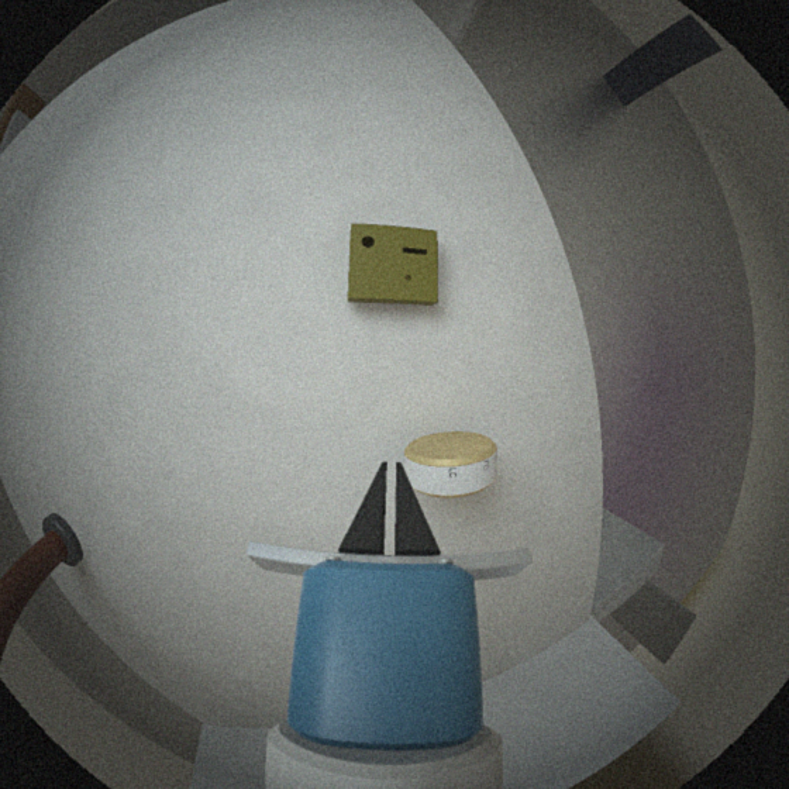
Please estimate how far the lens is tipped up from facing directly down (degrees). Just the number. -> 13
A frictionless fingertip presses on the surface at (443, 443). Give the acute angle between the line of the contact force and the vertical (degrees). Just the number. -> 90
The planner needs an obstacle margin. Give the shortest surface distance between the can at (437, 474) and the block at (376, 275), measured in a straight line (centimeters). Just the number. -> 12.8
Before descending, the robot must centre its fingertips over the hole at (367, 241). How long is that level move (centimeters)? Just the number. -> 15.2
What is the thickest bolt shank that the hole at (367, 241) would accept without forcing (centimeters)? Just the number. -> 1.2
